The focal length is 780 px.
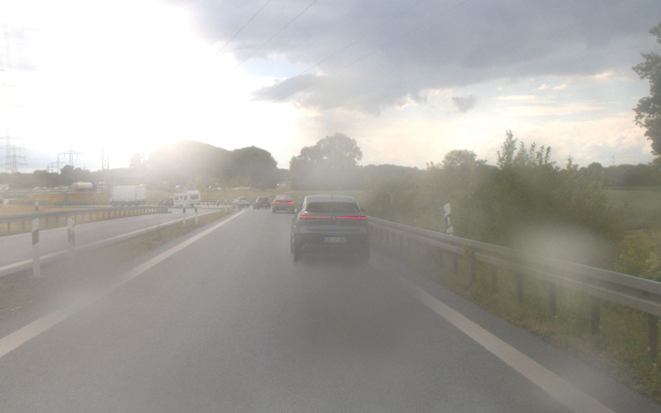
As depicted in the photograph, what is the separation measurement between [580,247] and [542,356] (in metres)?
8.66

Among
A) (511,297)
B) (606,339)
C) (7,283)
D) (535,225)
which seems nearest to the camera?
(606,339)

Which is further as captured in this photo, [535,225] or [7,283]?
[535,225]

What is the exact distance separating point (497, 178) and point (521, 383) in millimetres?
15851

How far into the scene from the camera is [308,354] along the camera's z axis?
7.62 m

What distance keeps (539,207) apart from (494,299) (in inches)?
227

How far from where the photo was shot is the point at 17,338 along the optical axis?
8.16 metres

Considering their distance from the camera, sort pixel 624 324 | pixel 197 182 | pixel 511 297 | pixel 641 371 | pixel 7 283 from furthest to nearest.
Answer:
pixel 197 182 → pixel 7 283 → pixel 511 297 → pixel 624 324 → pixel 641 371

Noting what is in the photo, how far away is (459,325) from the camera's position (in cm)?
945

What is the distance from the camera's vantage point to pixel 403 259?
1847cm

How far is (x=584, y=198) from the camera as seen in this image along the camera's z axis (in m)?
16.2

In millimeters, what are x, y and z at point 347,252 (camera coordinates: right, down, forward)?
(372, 946, 16912)

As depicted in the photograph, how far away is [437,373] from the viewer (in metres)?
6.86

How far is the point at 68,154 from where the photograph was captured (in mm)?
14946

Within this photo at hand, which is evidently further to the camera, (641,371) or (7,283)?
(7,283)

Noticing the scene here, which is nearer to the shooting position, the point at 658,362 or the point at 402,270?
the point at 658,362

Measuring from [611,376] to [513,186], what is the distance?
616 inches

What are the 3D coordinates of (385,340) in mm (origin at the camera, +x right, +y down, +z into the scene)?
(585, 1361, 8356)

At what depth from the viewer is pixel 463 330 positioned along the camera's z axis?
29.8ft

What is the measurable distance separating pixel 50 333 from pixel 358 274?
9.17 metres

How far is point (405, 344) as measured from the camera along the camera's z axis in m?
8.13

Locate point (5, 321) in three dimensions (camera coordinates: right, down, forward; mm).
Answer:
(-3879, 1312, 9170)

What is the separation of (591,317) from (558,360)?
2067 millimetres
